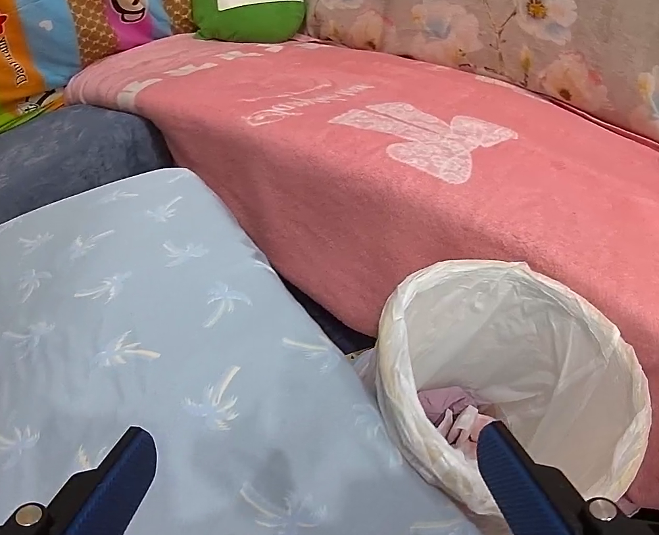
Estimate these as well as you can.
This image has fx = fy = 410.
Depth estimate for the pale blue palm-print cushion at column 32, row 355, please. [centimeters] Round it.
roughly 26 cm
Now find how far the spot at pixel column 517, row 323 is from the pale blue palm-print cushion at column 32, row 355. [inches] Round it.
roughly 18 in
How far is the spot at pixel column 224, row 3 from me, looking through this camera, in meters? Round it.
roughly 0.98 m
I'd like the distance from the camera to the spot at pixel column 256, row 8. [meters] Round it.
roughly 1.01 m
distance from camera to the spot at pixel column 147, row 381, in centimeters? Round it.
roughly 26 cm
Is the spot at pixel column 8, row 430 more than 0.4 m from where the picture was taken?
no
